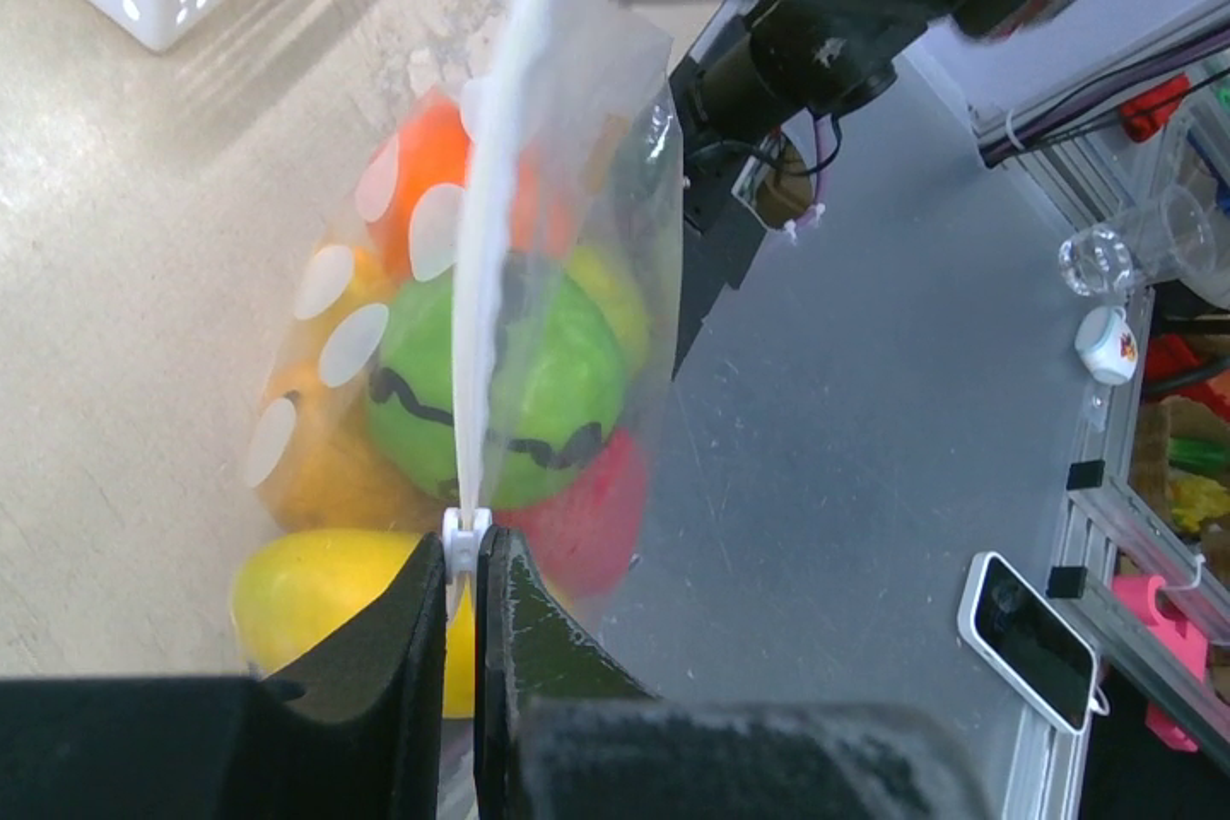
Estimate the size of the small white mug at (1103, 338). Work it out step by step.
Physical size ≈ 7.5 cm
Edge pixels: (1093, 311), (1120, 383)
Apparent size = sqrt((1120 - 1093)^2 + (383 - 311)^2) = 77 px
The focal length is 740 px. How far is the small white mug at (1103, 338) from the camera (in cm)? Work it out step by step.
Distance = focal length * physical size / apparent size = 740 * 7.5 / 77 = 72.1 cm
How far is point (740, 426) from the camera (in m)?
0.48
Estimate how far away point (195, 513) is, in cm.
32.7
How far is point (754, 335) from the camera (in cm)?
50.8
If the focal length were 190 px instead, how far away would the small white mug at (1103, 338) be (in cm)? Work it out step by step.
Distance = focal length * physical size / apparent size = 190 * 7.5 / 77 = 18.5 cm
